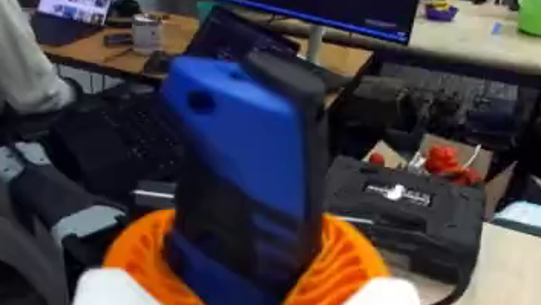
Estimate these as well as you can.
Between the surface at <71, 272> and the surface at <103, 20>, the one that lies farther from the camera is the surface at <103, 20>.
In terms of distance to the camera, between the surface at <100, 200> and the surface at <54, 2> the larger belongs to the surface at <54, 2>.
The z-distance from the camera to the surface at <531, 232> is 0.91 m.
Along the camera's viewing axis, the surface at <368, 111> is 2.81 m out.
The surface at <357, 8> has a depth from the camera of 1.51 m.
